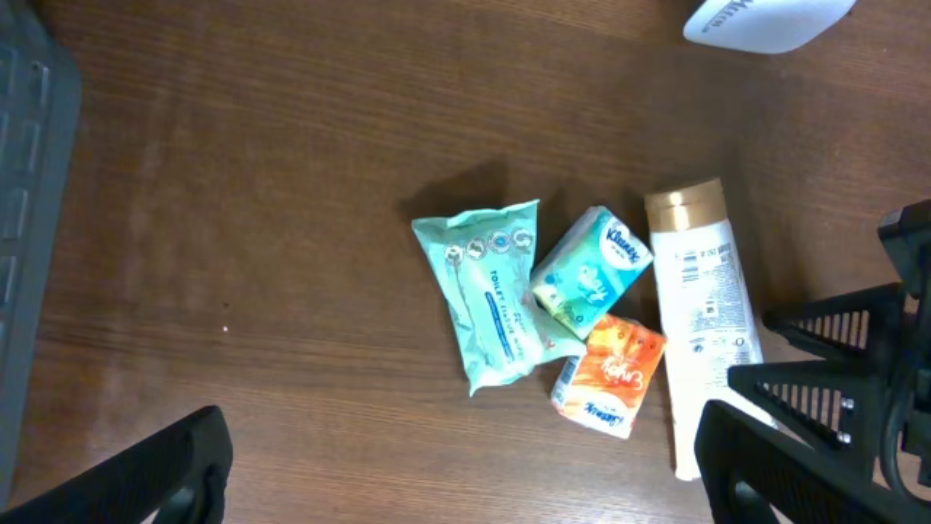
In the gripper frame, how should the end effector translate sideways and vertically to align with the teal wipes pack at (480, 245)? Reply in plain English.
In the gripper's own frame, pointing the fingers straight at the teal wipes pack at (480, 245) calls for a shift of 0.009 meters to the right and 0.048 meters down.
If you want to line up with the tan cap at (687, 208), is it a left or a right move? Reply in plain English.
The tan cap at (687, 208) is positioned to the gripper's right.
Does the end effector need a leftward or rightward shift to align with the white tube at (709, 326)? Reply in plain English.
Relative to the gripper, the white tube at (709, 326) is on the right.
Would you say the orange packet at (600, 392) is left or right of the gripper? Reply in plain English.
The orange packet at (600, 392) is positioned to the gripper's right.
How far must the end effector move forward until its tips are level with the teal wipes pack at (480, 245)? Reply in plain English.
The approach-axis offset between the TCP and the teal wipes pack at (480, 245) is 0.200 meters.
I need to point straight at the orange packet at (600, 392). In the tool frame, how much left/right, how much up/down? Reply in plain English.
Aligning the claw with the orange packet at (600, 392) in the tool frame takes 0.089 meters to the right and 0.144 meters down.
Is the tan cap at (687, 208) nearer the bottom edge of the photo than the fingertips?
No.
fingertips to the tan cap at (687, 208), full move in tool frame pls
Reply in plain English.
Measured from the fingertips in the tool frame, the tan cap at (687, 208) lies 0.147 meters to the right, 0.033 meters down and 0.227 meters forward.
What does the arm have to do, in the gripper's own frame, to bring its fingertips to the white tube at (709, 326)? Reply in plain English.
The hand-frame displacement from the fingertips to the white tube at (709, 326) is 0.164 meters to the right, 0.106 meters down and 0.195 meters forward.
